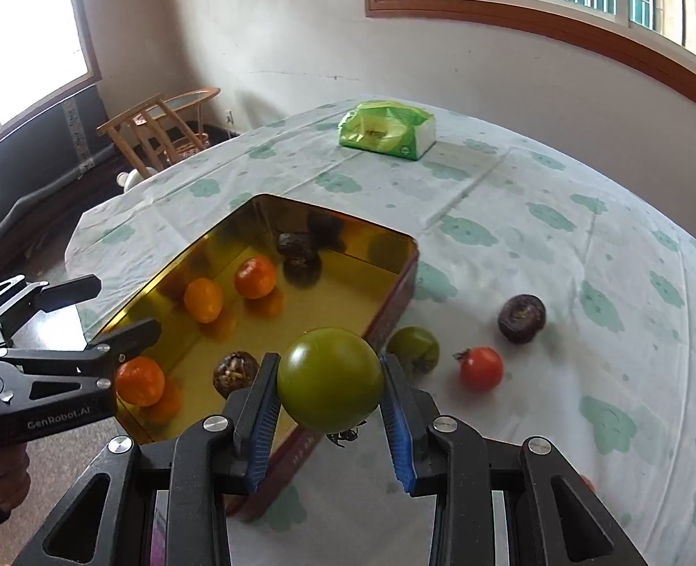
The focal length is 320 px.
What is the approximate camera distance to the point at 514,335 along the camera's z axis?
22.4cm

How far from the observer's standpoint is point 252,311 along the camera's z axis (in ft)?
0.892

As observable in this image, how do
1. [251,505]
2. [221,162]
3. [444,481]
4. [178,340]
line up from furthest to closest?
1. [221,162]
2. [178,340]
3. [251,505]
4. [444,481]

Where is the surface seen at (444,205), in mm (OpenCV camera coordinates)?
(115, -91, 364)

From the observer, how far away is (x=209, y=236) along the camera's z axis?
10.90 inches

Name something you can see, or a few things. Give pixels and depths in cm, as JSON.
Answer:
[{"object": "green tomato", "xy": [330, 378], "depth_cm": 9.8}, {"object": "bench", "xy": [156, 134], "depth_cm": 111.3}]

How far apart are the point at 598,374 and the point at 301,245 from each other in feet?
0.946

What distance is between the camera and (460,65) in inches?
28.06

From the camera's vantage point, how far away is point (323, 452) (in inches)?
7.43

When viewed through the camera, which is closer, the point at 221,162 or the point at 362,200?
the point at 362,200

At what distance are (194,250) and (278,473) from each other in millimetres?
202

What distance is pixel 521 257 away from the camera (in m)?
0.299

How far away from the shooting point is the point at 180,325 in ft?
0.864

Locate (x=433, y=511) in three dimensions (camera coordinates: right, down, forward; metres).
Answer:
(0.054, 0.138, 0.156)

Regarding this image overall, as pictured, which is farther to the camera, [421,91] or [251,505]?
[421,91]

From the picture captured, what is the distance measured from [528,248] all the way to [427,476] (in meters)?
0.309

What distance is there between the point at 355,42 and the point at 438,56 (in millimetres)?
339

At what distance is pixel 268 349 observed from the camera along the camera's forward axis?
245mm
